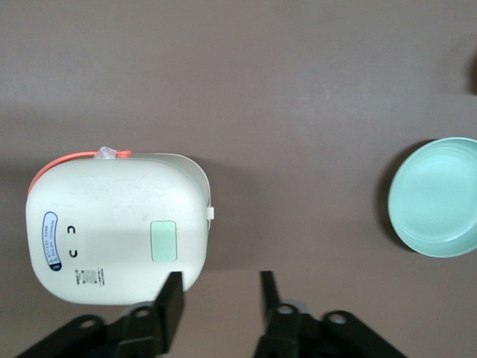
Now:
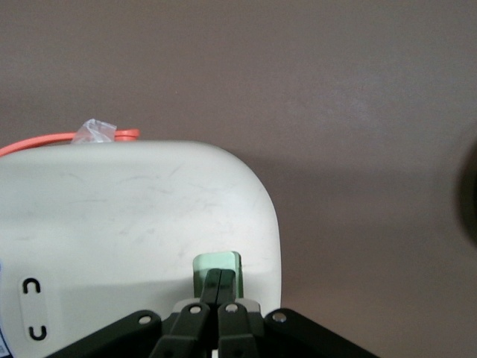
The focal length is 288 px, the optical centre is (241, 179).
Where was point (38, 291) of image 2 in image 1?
[74, 233]
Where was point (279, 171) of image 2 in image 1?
[238, 175]
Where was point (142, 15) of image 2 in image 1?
[146, 64]
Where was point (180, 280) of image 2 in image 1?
[143, 232]
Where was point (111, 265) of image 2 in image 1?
[109, 222]
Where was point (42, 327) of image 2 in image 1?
[75, 250]
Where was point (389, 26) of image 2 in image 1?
[323, 73]
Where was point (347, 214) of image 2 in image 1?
[288, 209]
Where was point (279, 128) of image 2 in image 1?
[239, 144]
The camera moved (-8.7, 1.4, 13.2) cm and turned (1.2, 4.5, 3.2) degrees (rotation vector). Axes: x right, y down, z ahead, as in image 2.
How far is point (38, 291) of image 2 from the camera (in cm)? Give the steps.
In image 1: (74, 233)
Lens distortion: small
Corrected for the turn = (74, 233) rotated by (-1.2, -4.5, -3.2) degrees = (45, 253)
Disparity in y = 253 - 291 = -38 px
Pixels from centre = 253 - 179 = 74 px
Depth = (focal length * move down - pixels from centre * move ahead) / disparity = (288 * 1.4 - 74 * 13.2) / (-38) = (403.2 - 976.8) / (-38) = -573.6 / (-38) = 15.1 cm
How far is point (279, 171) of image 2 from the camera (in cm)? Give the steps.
In image 1: (238, 175)
Lens distortion: small
Corrected for the turn = (238, 175) rotated by (-1.2, -4.5, -3.2) degrees = (215, 182)
Disparity in x = 215 - 279 = -64 px
Pixels from centre = 215 - 241 = -26 px
Depth = (focal length * move right - pixels from centre * move ahead) / disparity = (288 * (-8.7) - (-26) * 13.2) / (-64) = (-2505.6 - (-343.2)) / (-64) = -2162.4 / (-64) = 33.8 cm
